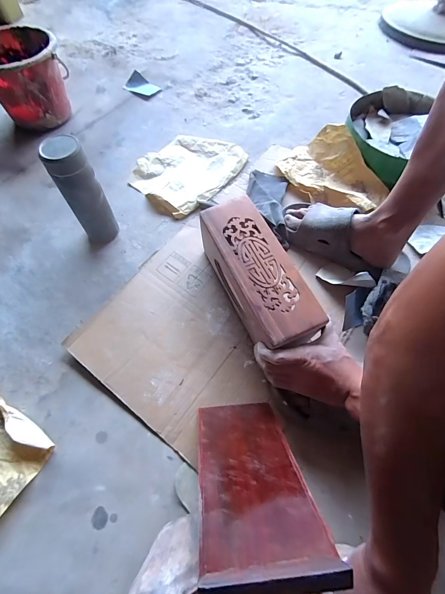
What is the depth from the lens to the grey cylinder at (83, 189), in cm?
54.9
